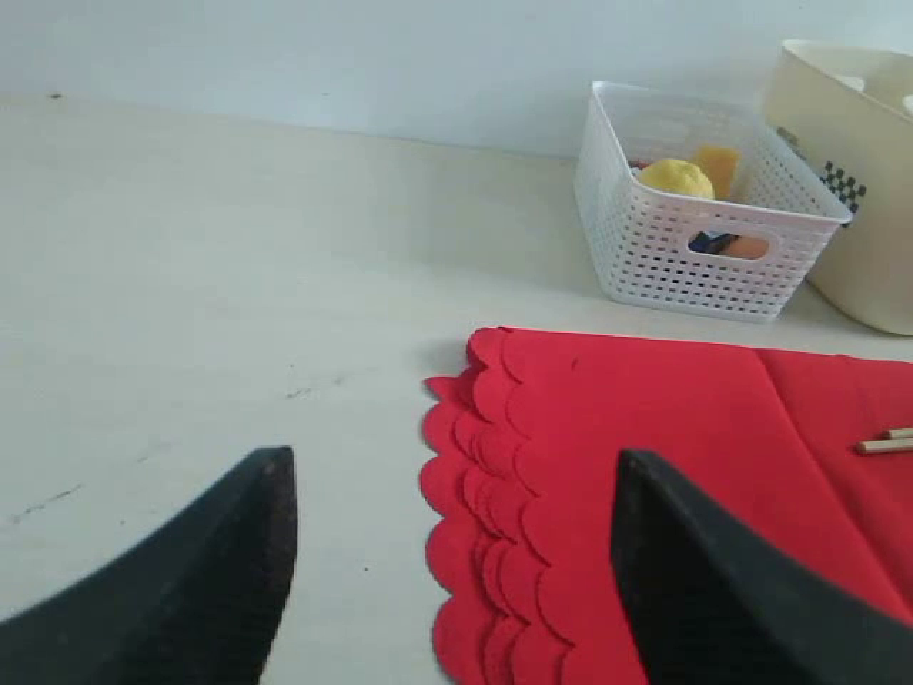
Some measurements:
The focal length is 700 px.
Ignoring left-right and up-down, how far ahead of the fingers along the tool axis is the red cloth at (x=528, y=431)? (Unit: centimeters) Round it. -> Approximately 22 centimeters.
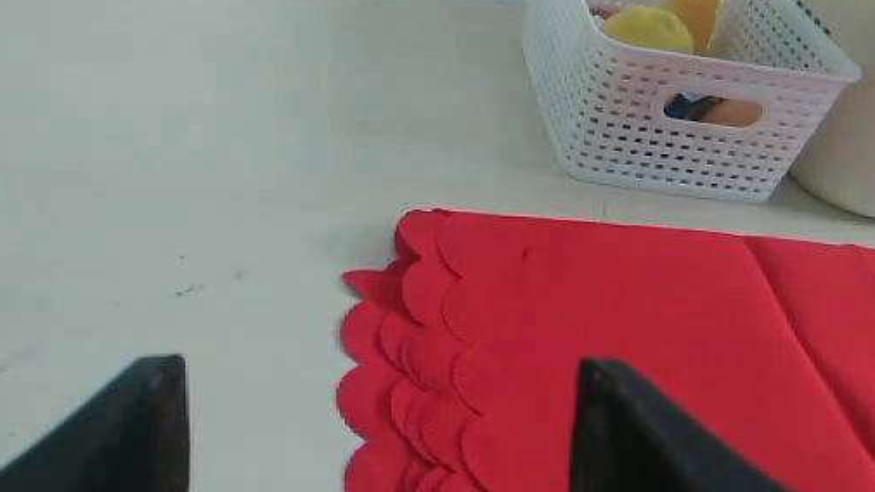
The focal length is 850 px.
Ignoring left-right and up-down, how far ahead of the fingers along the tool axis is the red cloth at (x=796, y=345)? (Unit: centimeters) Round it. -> Approximately 24 centimeters.
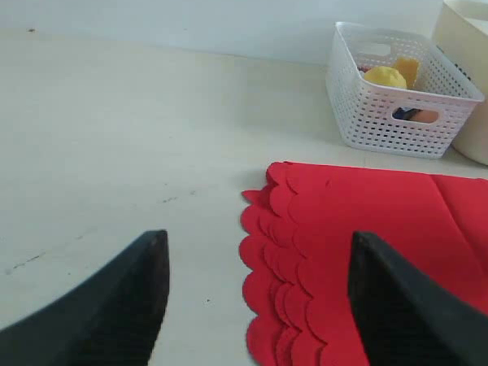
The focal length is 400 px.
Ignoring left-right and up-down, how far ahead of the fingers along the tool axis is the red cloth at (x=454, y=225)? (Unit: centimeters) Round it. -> Approximately 24 centimeters.
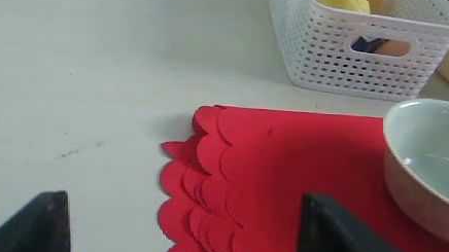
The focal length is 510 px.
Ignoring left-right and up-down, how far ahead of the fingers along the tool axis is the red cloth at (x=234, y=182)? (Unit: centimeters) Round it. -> Approximately 22 centimeters.
